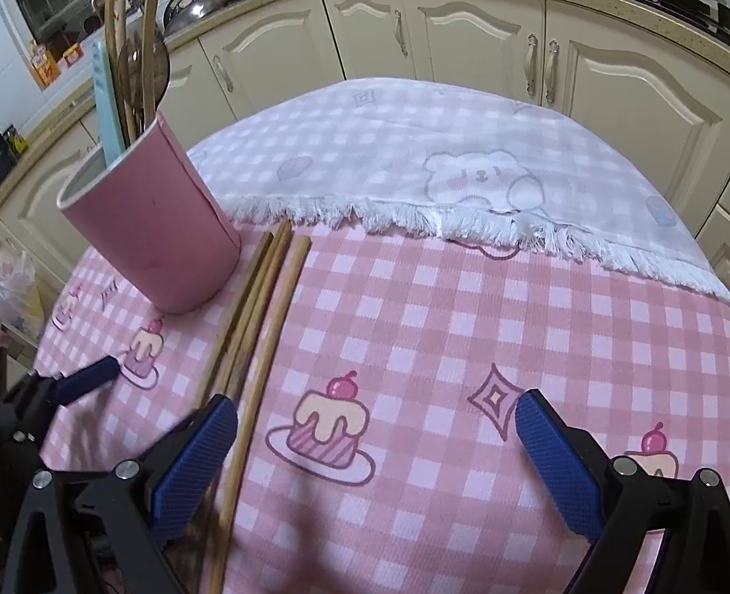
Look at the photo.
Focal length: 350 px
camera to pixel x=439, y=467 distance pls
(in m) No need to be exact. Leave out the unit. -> 0.13
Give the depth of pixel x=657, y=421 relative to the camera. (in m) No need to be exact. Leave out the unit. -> 0.11
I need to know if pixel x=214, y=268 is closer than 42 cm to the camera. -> yes
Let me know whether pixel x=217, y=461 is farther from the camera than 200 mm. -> no
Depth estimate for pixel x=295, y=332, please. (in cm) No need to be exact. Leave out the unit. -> 19
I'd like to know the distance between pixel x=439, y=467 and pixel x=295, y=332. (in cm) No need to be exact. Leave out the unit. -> 10
